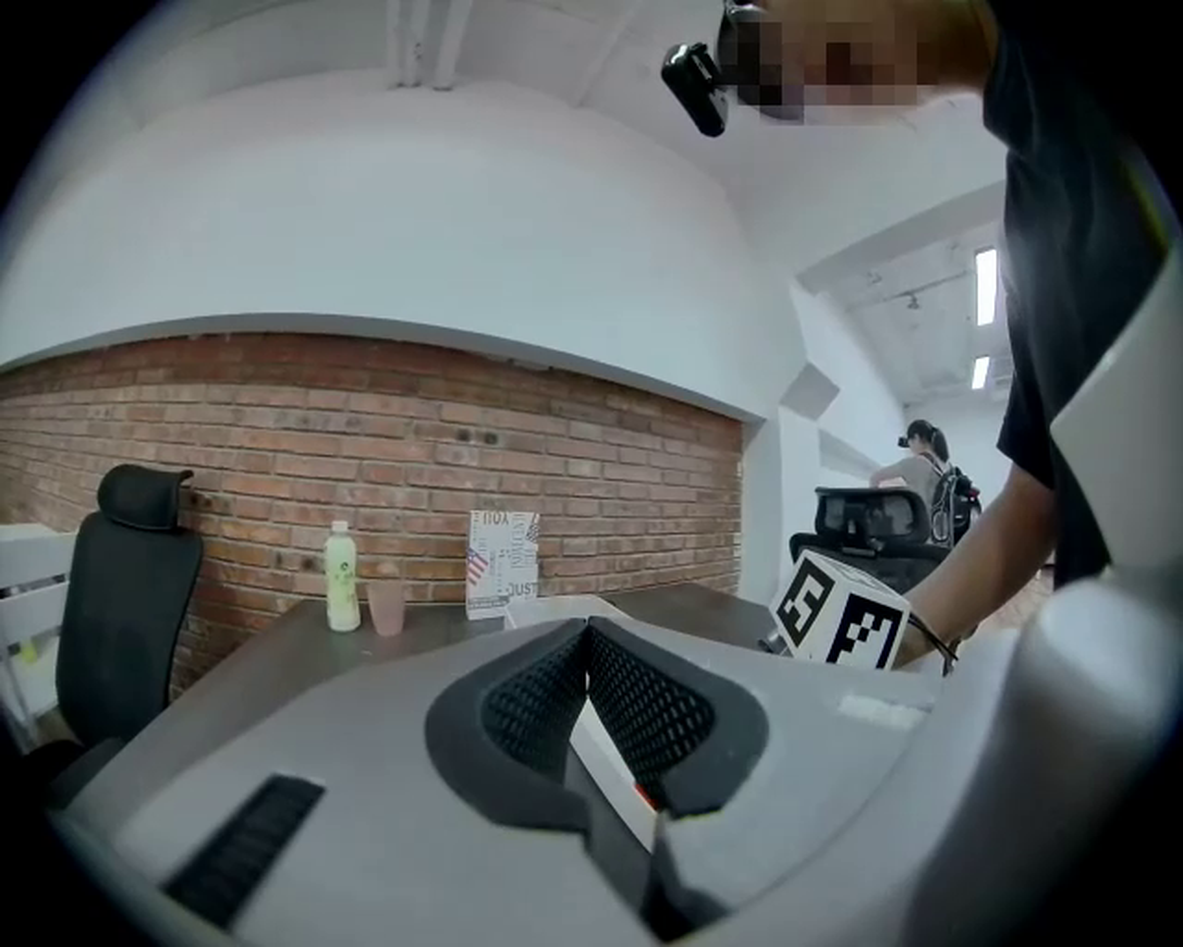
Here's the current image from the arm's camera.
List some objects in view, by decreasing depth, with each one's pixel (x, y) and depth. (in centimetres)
white box: [503, 548]; 64.1 cm
pink plastic cup: [387, 600]; 46.2 cm

